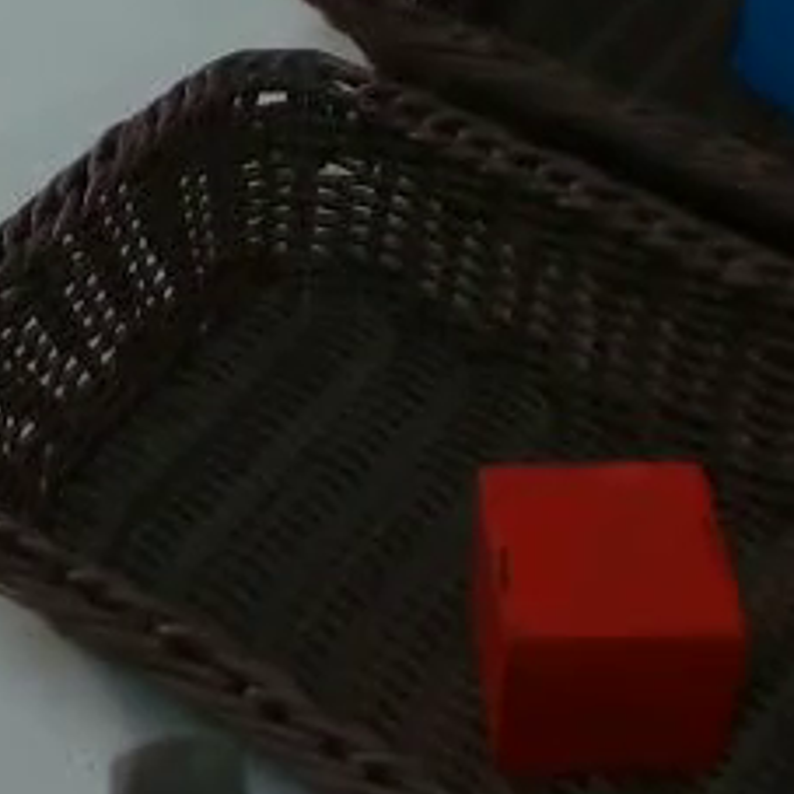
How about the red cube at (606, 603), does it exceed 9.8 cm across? No.
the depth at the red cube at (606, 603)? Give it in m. 0.448 m.
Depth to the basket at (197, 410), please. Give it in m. 0.558 m.
